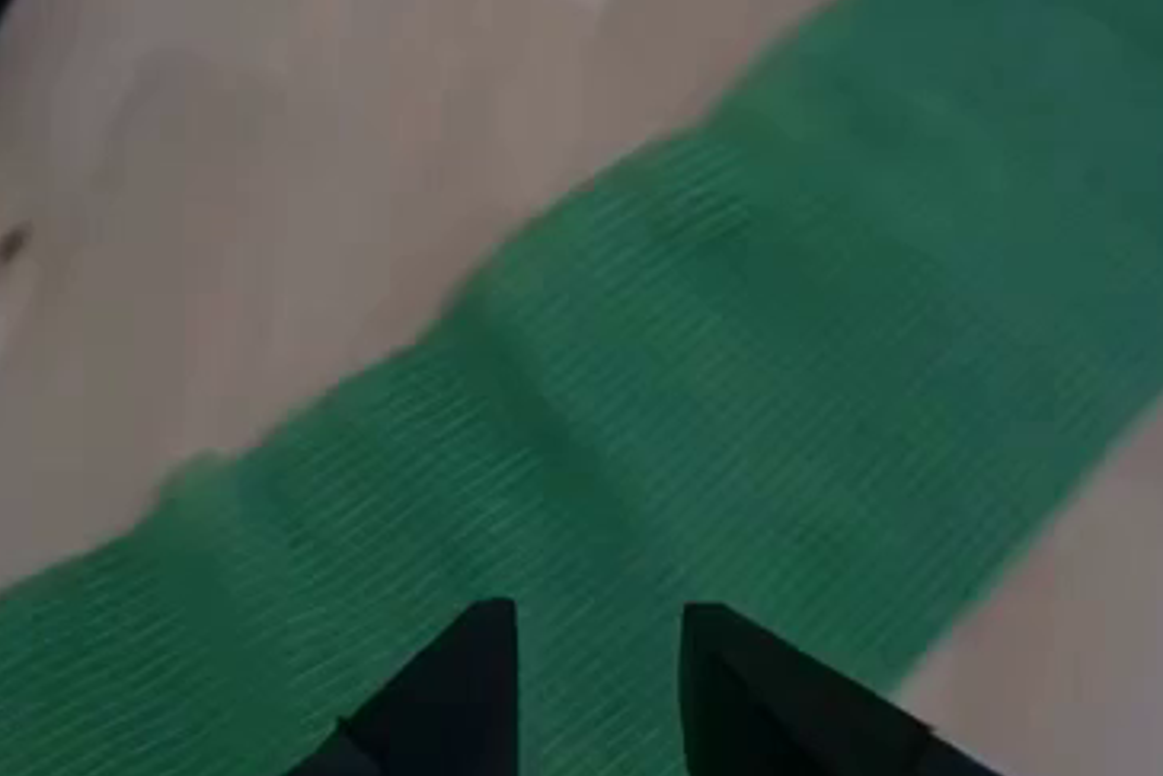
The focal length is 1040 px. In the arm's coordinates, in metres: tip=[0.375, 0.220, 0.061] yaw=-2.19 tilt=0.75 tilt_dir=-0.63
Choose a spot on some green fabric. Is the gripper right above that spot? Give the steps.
Green fabric: pixel (765, 394)
Going straight down, the gripper lands at: (564, 725)
Gap right in the picture ≈ 0.036 m
Gap up in the picture ≈ 0.056 m
Picture right, in the arm's axes = (cos(yaw), sin(yaw)) = (cos(-2.19), sin(-2.19)) = (-0.580, -0.814)
Picture up, in the arm's axes = (-sin(yaw), cos(yaw)) = (0.814, -0.580)
Move = gap right × picture right + gap up × picture up = 0.036 × (-0.580, -0.814) + 0.056 × (0.814, -0.580) = (0.025, -0.062) m
Goal = tip + move = (0.375, 0.220) + (0.025, -0.062) = (0.400, 0.158) m
Length of the move = √(0.025² + (-0.062)²) = 0.067 m
Lined up (within 0.02 m)? 0.067 ≥ 0.02, so no
